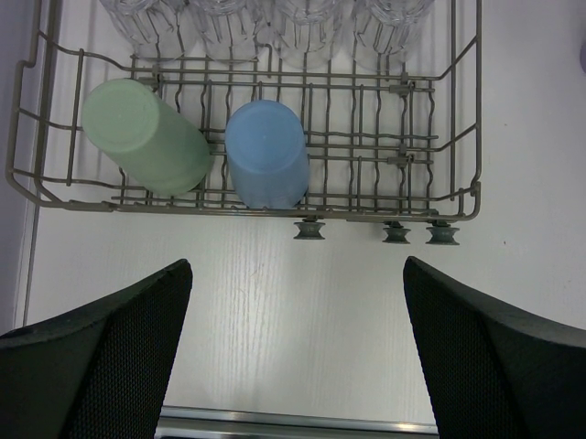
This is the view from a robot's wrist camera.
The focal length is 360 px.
A mislabeled point sits on the green opaque plastic tumbler @ column 157, row 146 although it was supposed to mark the blue opaque plastic tumbler @ column 265, row 137. Is the mistake an offset to the left or right?
Answer: left
Camera's view: is rightward or leftward the way to push the green opaque plastic tumbler @ column 157, row 146 so it ends up touching the blue opaque plastic tumbler @ column 265, row 137?
Answer: rightward
In an upside-down mirrored copy of this picture, flipped only top to bottom, which half holds the part of the dish rack @ column 394, row 136: right or left?
Answer: right
Would the dish rack @ column 394, row 136 get closer to the centre if the camera's view shifted right?
Answer: yes
